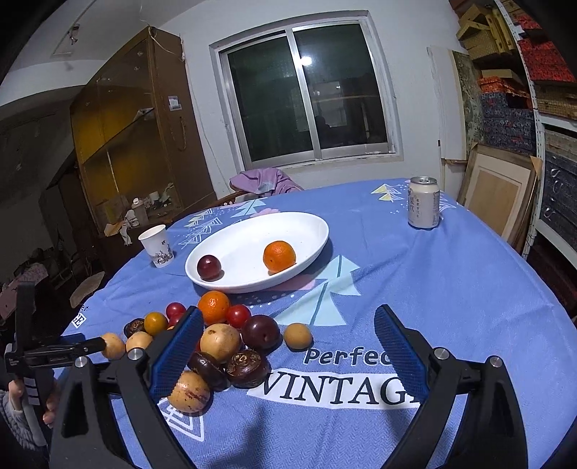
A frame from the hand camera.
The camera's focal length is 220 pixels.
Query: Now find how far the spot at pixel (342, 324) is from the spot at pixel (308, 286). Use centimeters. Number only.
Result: 8.6
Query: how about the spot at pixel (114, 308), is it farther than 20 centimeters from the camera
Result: Yes
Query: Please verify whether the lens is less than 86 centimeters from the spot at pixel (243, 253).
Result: Yes
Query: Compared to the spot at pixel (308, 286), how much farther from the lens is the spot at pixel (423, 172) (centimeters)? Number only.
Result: 95.9
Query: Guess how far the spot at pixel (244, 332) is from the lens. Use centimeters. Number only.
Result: 20.8
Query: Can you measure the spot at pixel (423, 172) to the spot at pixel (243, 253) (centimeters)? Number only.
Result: 140.9
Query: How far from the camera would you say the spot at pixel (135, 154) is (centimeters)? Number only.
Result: 143.1
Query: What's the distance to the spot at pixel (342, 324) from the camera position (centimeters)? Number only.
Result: 22.5
